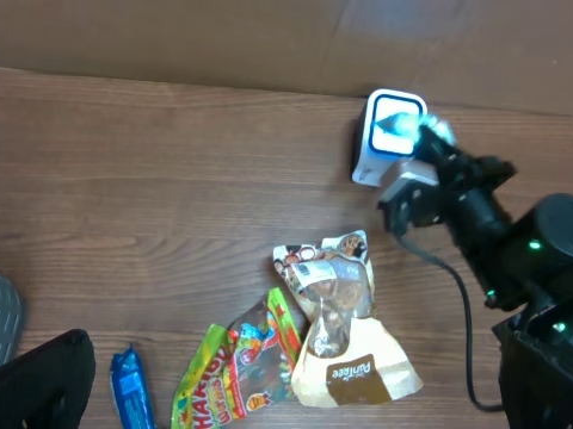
<question>The surface at <160, 340> and the surface at <402, 402>: distance in inches? Answer in JSON.</question>
<answer>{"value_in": 12.7}</answer>
<question>The surface at <345, 62> and the surface at <71, 340>: distance in inches? Answer in JSON.</question>
<answer>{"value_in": 22.8}</answer>
<question>The surface at <555, 396> and the surface at <203, 408>: distance in inches? Answer in JSON.</question>
<answer>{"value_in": 17.5}</answer>
<question>What's the camera's distance to the surface at <160, 340> in inches? Answer in JSON.</question>
<answer>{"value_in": 19.3}</answer>
<question>From the camera, how far is the surface at <225, 403> in inches? Answer in JSON.</question>
<answer>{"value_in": 17.4}</answer>
<question>Which one's nearer, the surface at <555, 396> or the surface at <345, 62>? Answer in JSON.</question>
<answer>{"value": "surface at <555, 396>"}</answer>
